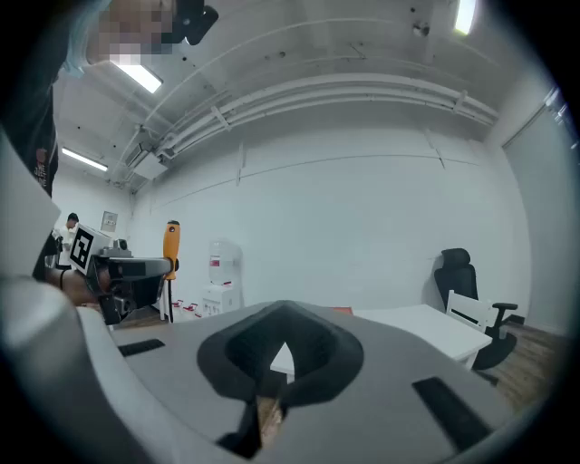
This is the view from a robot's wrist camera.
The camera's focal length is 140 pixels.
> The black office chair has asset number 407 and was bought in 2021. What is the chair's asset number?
407
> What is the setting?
An indoor office or workshop
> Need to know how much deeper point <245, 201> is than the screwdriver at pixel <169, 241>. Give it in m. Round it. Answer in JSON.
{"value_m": 1.4}
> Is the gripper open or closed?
It's hard to tell
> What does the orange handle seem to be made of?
It seems to be made of plastic.
